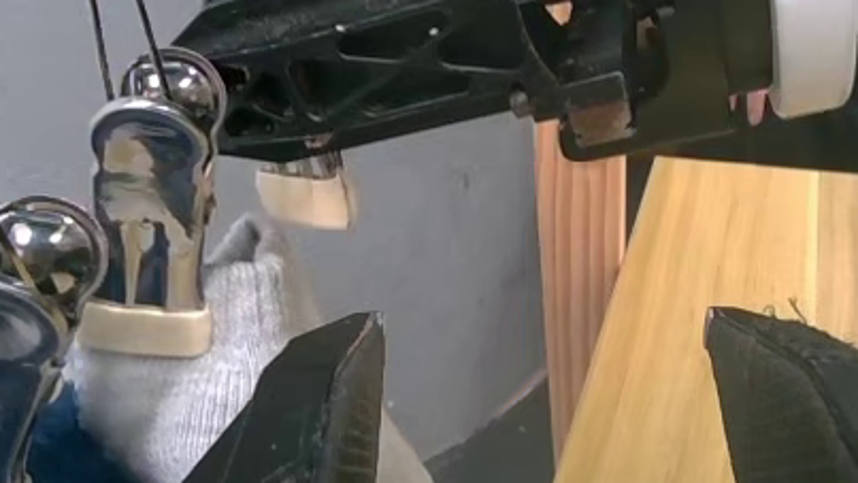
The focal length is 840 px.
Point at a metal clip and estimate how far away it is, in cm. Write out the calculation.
Pixel: (154, 135)
Endpoints: (145, 353), (162, 49)
Span in the image = sqrt((162 - 145)**2 + (353 - 49)**2) = 304 px
Real span ~ 4.5 cm
Depth = focal length * real span / span in the image = 840 * 4.5 / 304 = 12.4 cm
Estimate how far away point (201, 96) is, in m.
0.121
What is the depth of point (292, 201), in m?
0.148
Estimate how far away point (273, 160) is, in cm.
13.9
